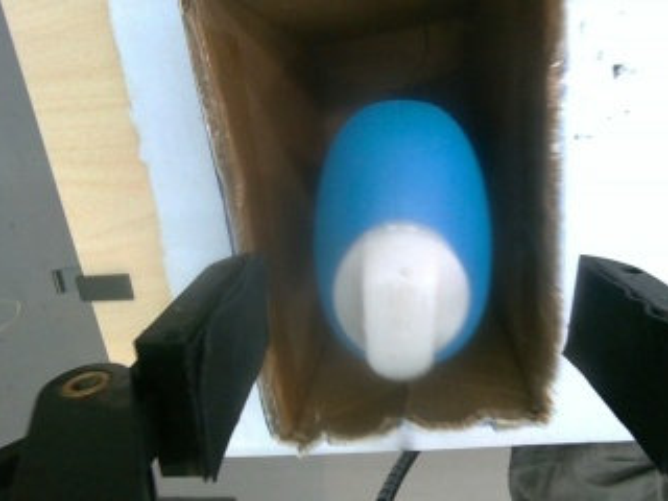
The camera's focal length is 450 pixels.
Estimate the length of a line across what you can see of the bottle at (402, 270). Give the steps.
Physical size ≈ 8.3 cm
Edge pixels: (402, 101), (402, 380)
Apparent size = 380 − 101 = 279 px
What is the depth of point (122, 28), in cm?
29.0
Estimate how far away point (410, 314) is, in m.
0.11
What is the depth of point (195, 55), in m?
0.12
